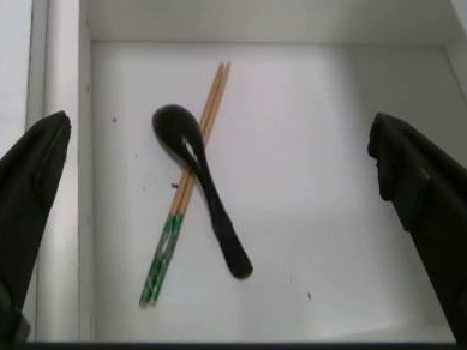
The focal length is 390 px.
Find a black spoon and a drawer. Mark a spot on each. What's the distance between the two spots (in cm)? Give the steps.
Black spoon: at (177, 126), depth ≈ 35.0 cm
Drawer: at (305, 0), depth ≈ 35.8 cm
Gap across the image ≈ 16.5 cm
Depth gap = 35.8 - 35.0 = 0.8 cm
Total distance = sqrt(gap across the image^2 + depth gap^2) = sqrt(16.5^2 + 0.8^2) = 16.5 cm
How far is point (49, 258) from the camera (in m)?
0.175
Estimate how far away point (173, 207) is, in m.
0.336
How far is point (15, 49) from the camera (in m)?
0.180
